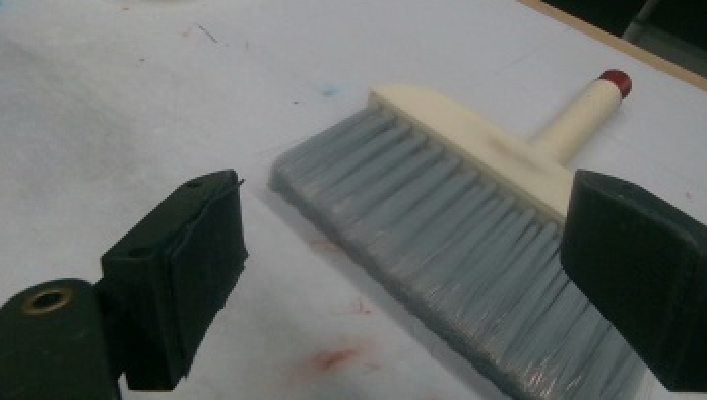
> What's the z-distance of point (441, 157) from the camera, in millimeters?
198 mm
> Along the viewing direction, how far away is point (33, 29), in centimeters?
23.4 cm
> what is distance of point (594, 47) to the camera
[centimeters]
36.6 cm
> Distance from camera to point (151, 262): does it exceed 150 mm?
no
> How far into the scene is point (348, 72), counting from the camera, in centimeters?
26.5 cm
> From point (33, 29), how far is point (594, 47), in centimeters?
40.0 cm
